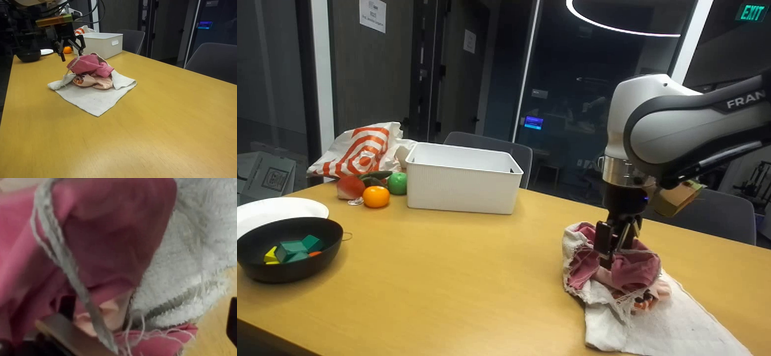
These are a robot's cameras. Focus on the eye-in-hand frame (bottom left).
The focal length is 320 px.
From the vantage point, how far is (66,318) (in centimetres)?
13.7

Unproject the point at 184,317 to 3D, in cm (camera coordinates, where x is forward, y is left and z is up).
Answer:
(28.1, -5.6, -4.3)

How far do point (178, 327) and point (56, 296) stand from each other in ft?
0.491

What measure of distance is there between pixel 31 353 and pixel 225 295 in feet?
0.703

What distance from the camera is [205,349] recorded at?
29.9cm

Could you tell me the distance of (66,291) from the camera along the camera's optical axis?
0.550 feet

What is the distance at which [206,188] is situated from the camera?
10.40 inches

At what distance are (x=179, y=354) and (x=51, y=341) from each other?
0.670ft

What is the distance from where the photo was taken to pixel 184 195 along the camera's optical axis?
0.875ft

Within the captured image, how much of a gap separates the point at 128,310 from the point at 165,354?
0.181ft

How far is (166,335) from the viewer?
0.931ft

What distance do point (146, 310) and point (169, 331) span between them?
2.7 centimetres

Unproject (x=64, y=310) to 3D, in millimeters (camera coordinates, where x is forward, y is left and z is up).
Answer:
(138, 24, -19)

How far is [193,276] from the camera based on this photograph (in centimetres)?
27.4

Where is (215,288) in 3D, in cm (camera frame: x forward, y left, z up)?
(28.0, -8.1, -1.8)

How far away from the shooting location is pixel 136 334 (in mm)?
276

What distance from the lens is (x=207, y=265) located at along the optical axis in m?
0.272

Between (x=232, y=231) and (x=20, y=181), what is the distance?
17.3cm
